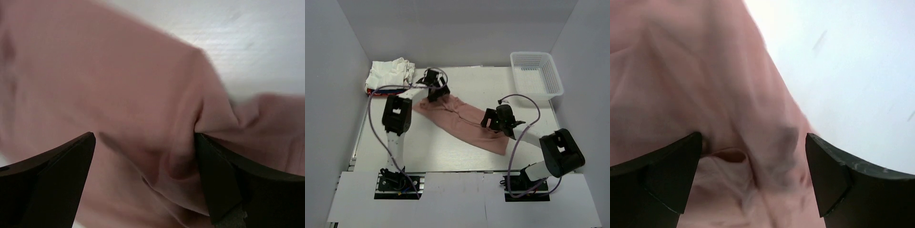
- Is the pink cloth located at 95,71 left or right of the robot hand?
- left
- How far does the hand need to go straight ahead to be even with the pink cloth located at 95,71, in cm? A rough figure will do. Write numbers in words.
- five centimetres
